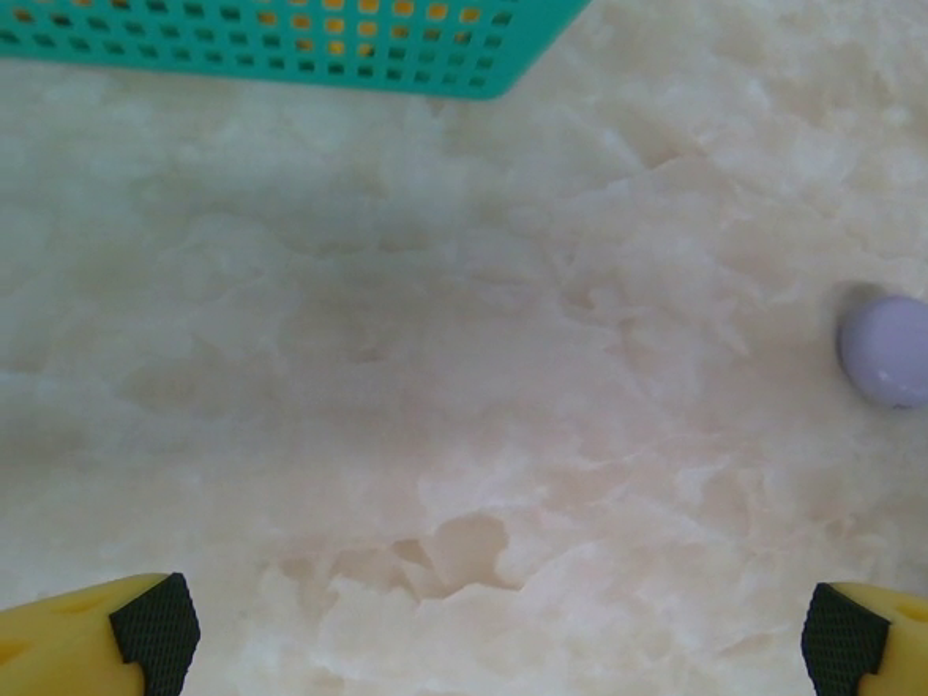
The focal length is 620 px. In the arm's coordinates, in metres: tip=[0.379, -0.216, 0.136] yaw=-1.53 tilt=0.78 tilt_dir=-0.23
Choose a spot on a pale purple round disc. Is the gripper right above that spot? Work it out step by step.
Pale purple round disc: pixel (900, 354)
Where the gripper would land: (405, 585)
Gap right in the image ≈ 0.195 m
Gap up in the image ≈ 0.089 m
Image right, in the arm's axes = (cos(yaw), sin(yaw)) = (cos(-1.53), sin(-1.53)) = (0.041, -0.999)
Image up, in the arm's axes = (-sin(yaw), cos(yaw)) = (0.999, 0.041)
Move = gap right × image right + gap up × image up = 0.195 × (0.041, -0.999) + 0.089 × (0.999, 0.041) = (0.097, -0.191) m
Goal = tip + move = (0.379, -0.216) + (0.097, -0.191) = (0.476, -0.407) m
Distance to move = √(0.097² + (-0.191)²) = 0.214 m
Lined up (within 0.02 m)? 0.214 ≥ 0.02, so no
